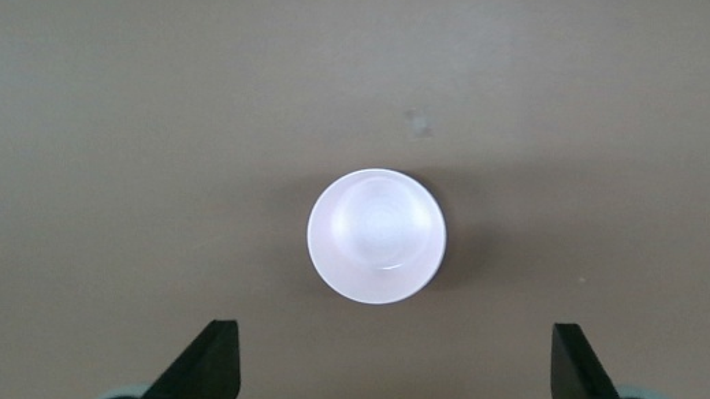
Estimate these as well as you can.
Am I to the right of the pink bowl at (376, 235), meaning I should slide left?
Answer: Yes.
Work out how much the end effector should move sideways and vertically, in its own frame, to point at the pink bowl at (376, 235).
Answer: Left: 41 mm, down: 64 mm.
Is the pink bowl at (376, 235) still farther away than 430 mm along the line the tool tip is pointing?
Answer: No.
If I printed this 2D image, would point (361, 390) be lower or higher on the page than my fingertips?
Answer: Lower.
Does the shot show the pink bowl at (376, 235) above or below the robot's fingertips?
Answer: Above.
